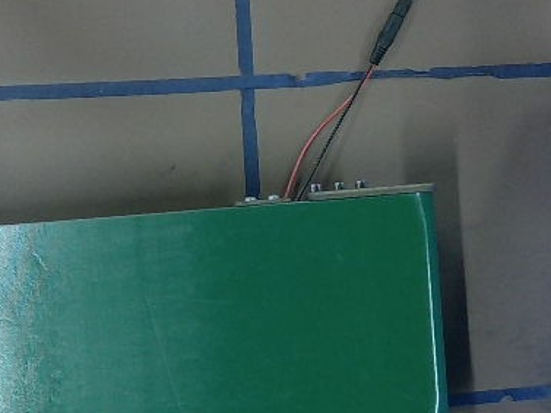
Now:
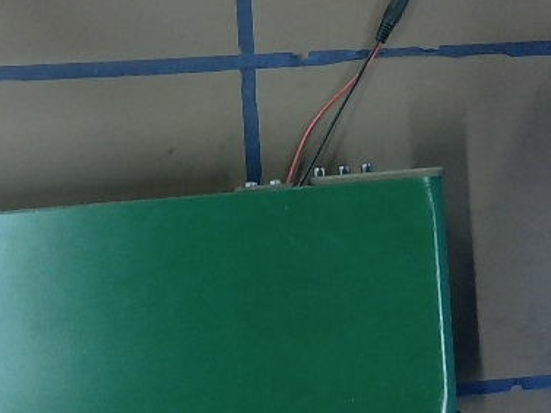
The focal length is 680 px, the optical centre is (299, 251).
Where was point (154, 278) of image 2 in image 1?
[156, 288]
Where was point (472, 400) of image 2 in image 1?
[464, 410]
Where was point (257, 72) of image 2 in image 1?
[256, 92]
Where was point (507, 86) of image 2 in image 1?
[496, 107]
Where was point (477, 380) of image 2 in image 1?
[468, 391]
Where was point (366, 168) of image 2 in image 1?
[360, 184]
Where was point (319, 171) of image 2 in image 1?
[315, 187]
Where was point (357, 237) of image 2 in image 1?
[351, 250]
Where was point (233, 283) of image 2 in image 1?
[232, 294]
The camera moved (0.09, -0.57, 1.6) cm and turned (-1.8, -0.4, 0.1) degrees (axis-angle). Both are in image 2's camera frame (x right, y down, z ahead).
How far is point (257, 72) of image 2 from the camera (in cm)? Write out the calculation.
In image 1: (256, 92)
Lens distortion: small
Corrected for the turn = (256, 92) rotated by (1.8, 0.4, -0.1) degrees = (260, 69)
Parallax in x = 260 - 257 = 3 px, too small to triangulate
Depth: about 45.8 cm
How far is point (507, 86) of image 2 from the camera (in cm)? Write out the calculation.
In image 1: (496, 107)
Lens distortion: small
Corrected for the turn = (496, 107) rotated by (1.8, 0.4, -0.1) degrees = (502, 84)
Parallax in x = 502 - 507 = -5 px, too small to triangulate
Depth: about 47.4 cm
